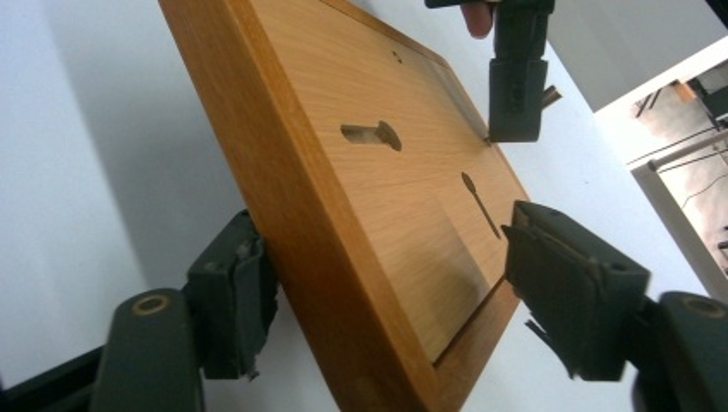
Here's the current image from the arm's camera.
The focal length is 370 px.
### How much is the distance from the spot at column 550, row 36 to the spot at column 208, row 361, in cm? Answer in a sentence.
A string stretched from the spot at column 550, row 36 to the spot at column 208, row 361 would measure 185.9 centimeters.

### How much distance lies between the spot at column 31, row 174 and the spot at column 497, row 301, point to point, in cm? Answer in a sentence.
distance from the spot at column 31, row 174 to the spot at column 497, row 301 is roughly 13.2 centimeters

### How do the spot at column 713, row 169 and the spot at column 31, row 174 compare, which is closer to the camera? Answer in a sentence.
Of the spot at column 713, row 169 and the spot at column 31, row 174, nearest the camera position is the spot at column 31, row 174.

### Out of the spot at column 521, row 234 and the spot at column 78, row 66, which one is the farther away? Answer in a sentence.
Between the spot at column 78, row 66 and the spot at column 521, row 234, the one that lies farther from the camera is the spot at column 78, row 66.

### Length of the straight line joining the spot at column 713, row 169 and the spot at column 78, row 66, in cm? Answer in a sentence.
The spot at column 78, row 66 lies at a distance from the spot at column 713, row 169 of about 353.4 centimeters.

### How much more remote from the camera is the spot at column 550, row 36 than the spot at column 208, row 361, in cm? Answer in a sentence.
The camera's distance to the spot at column 550, row 36 is greater than its distance to the spot at column 208, row 361 by 149.3 centimeters.

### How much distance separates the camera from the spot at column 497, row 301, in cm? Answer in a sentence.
The spot at column 497, row 301 sits 10.4 centimeters from the camera.

